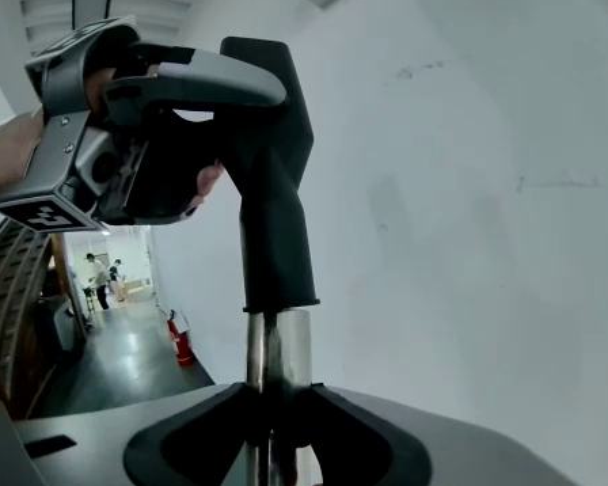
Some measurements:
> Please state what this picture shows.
The picture shows a wrist or hand-held camera's view of a shiny metal tube held between black gripper fingers, with a black plastic fitting on its end and a hand-worn or hand-held grey and black device gripping that fitting, in front of a pale wall.
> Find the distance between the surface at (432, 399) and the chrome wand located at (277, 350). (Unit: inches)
10.9
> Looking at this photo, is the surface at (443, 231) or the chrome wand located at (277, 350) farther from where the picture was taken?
surface at (443, 231)
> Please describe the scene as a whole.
In the foreground, black gripper fingers hold a shiny metal tube, while a second grey and black gripping device, operated by a person's hand, holds the black plastic piece at the top of the tube. A pale wall with scuff marks fills most of the right side. On the left, a corridor with a glossy grey floor and a red fire extinguisher leads to a bright area where people are visible in the distance.
